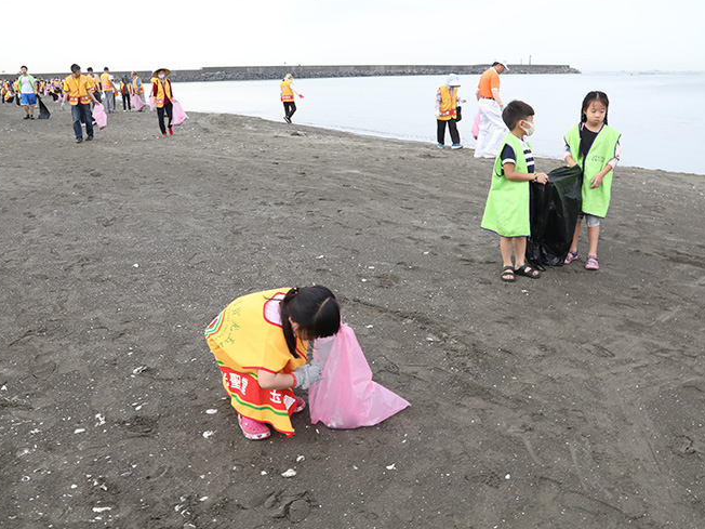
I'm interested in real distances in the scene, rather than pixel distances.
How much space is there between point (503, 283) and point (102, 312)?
3148 millimetres

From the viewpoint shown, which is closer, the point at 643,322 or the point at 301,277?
the point at 643,322

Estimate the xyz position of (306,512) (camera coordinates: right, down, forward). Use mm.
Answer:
(-192, 1035, 2374)

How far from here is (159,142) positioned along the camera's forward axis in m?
12.2

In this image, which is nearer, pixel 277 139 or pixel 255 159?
pixel 255 159

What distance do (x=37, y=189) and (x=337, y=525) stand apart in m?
7.06

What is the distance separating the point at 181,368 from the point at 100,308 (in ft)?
3.81

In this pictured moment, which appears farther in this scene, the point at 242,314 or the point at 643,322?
the point at 643,322

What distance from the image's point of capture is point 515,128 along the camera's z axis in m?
4.55

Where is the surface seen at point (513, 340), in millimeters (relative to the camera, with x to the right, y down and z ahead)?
(1062, 501, 3767)

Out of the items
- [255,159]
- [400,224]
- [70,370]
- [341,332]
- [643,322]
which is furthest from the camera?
[255,159]

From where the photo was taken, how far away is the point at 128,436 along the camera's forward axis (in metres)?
2.83

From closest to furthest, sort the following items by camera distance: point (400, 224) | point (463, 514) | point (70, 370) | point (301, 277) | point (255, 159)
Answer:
point (463, 514), point (70, 370), point (301, 277), point (400, 224), point (255, 159)

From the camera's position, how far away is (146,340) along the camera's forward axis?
12.3 ft

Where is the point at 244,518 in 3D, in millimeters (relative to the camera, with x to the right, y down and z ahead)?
(-443, 1046, 2337)

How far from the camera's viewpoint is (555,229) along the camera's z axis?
16.3 feet

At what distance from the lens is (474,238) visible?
588cm

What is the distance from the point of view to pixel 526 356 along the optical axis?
11.7ft

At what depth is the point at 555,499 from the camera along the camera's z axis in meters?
2.42

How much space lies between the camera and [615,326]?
3.97 meters

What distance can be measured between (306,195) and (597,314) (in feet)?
14.2

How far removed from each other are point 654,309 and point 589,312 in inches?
19.3

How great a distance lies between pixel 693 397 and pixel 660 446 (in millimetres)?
552
